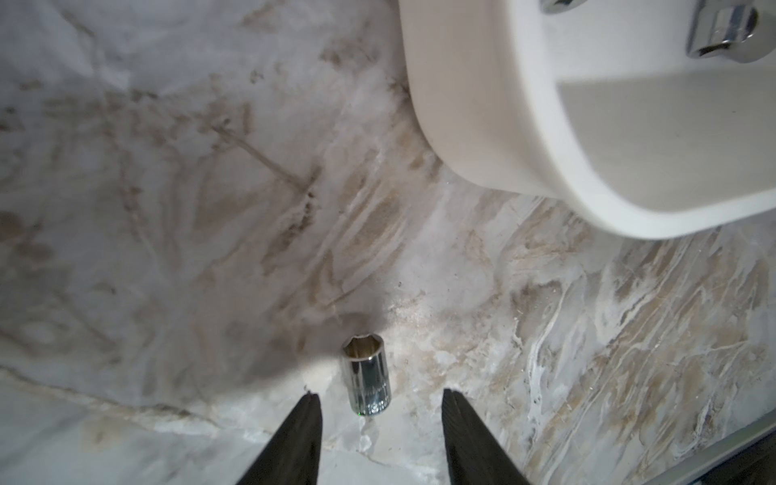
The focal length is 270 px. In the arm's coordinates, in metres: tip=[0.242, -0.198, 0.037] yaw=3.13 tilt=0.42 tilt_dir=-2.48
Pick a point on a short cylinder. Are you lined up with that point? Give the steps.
Short cylinder: at (366, 369)
Where the gripper would land: (373, 384)
Error right in the image: about -0.003 m
Error up in the image: about 0.007 m
Image right, in the arm's axes = (cos(yaw), sin(yaw)) = (cos(3.13), sin(3.13)) = (-1.000, 0.012)
Image up, in the arm's axes = (-sin(yaw), cos(yaw)) = (-0.012, -1.000)
Move = error right * image right + error up * image up = -0.003 * (-1.000, 0.012) + 0.007 * (-0.012, -1.000) = (0.003, -0.007) m
New position = tip + move = (0.242, -0.198) + (0.003, -0.007) = (0.245, -0.205) m
Length of the move = sqrt(0.003^2 + (-0.007)^2) = 0.008 m
Lined up (within 0.02 m)? 0.008 < 0.02, so yes
